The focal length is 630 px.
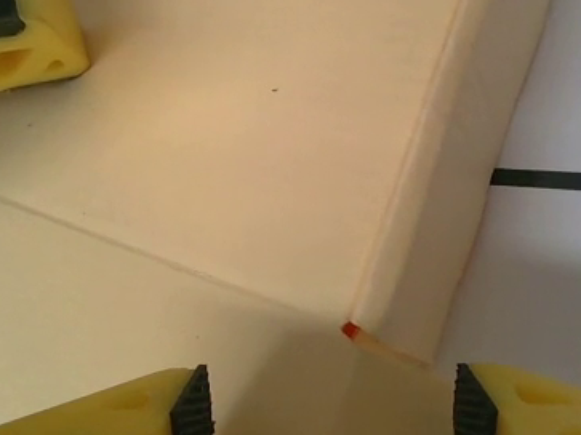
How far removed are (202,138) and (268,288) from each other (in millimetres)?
34

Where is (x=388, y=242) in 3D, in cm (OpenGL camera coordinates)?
(1.6, -0.4, -10.2)

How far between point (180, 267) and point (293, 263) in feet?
0.075

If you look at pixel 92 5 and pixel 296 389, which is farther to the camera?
pixel 92 5

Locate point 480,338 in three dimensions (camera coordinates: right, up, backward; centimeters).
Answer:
(3.9, -2.5, -13.1)

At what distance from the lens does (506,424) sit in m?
0.073

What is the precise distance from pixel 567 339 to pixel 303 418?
58 mm

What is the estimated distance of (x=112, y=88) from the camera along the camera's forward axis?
0.453ft

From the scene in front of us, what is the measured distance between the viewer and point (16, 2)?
4.33 inches

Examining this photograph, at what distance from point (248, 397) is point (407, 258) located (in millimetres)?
34

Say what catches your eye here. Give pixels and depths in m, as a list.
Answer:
- paper box (255, 63): 0.123 m

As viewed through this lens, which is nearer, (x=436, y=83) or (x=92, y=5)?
(x=436, y=83)

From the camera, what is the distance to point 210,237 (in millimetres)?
116

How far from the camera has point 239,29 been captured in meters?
0.127

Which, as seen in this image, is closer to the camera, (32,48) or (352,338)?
(352,338)

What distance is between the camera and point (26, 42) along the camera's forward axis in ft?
0.382

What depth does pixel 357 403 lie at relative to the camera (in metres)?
0.101

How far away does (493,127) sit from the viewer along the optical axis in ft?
0.427
